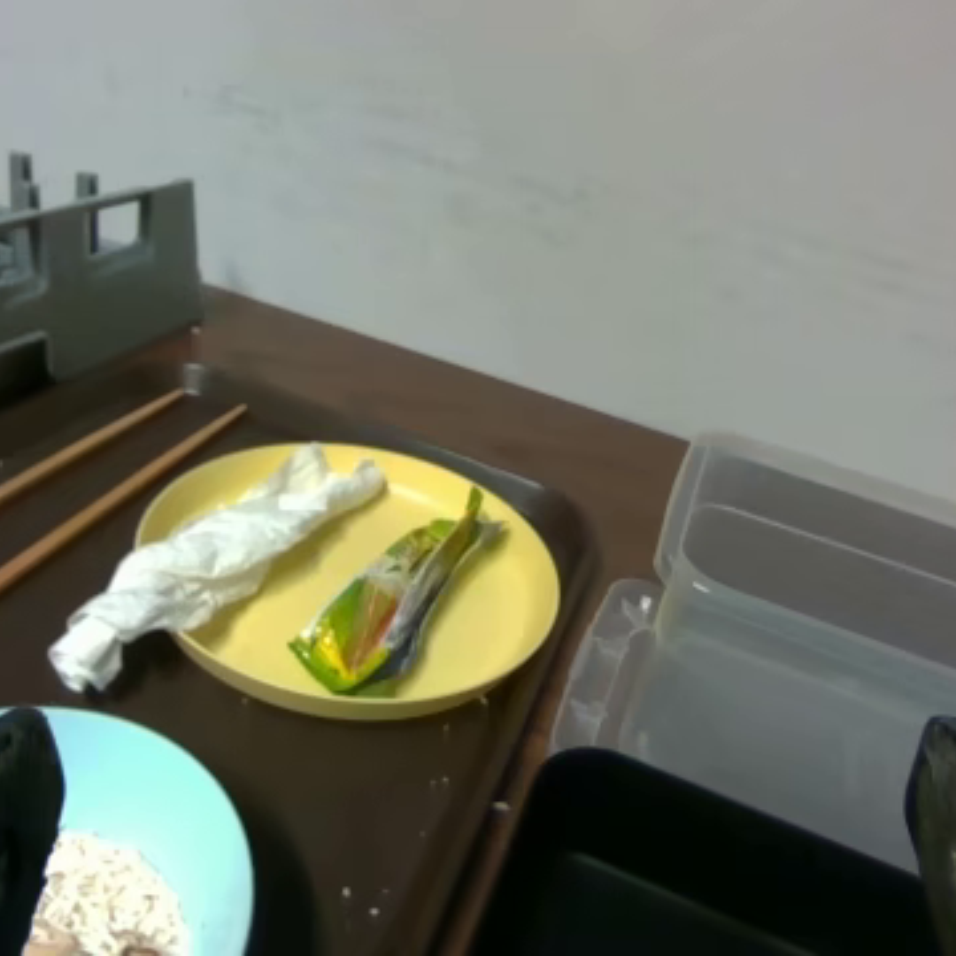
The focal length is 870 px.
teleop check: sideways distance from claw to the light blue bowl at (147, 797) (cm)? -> left: 9.4 centimetres
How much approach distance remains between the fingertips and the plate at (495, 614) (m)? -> 0.251 metres
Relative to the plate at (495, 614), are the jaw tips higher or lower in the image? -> lower
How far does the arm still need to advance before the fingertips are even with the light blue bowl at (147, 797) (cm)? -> 11.3 centimetres
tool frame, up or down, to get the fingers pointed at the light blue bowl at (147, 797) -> down
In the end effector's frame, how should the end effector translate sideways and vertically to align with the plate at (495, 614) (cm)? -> right: 0.8 centimetres, down: 14.4 centimetres
